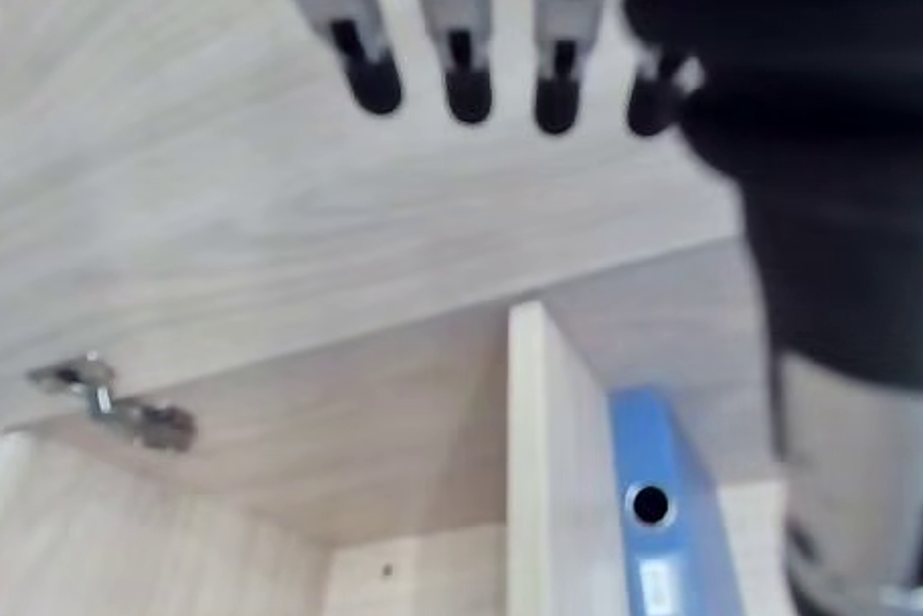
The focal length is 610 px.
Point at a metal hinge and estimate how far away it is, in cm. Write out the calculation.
Pixel: (164, 428)
Endpoints: (55, 362), (190, 444)
Apparent span = √((190 - 55)² + (444 - 362)²) = 158 px
Real span ≈ 9.7 cm
Distance from the camera = focal length · real span / apparent span = 610 · 9.7 / 158 = 37.4 cm
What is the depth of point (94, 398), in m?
0.36
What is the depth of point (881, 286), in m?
0.05
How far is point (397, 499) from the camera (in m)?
0.53
